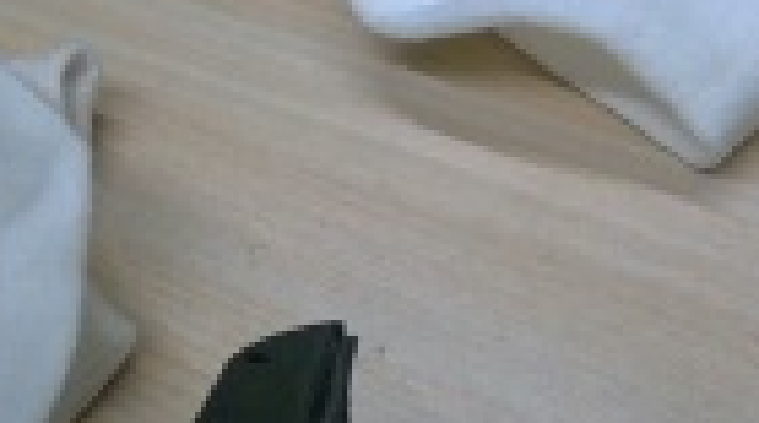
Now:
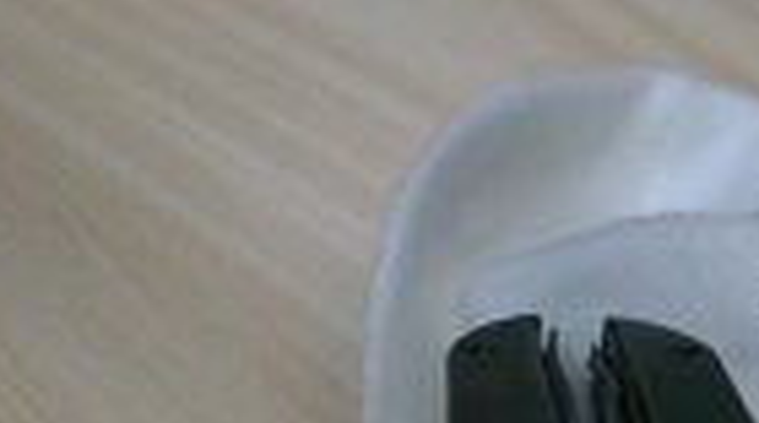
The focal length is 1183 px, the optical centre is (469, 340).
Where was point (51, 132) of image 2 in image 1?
out of view
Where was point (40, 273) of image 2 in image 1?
out of view
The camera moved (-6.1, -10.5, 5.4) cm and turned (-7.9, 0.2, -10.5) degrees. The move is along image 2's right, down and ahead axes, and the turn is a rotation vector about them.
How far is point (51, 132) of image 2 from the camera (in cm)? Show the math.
Same point in image 1: out of view, so can't triangulate
Estimated depth ≈ 16.8 cm
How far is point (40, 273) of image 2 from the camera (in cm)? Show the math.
Same point in image 1: out of view, so can't triangulate
Estimated depth ≈ 15.7 cm
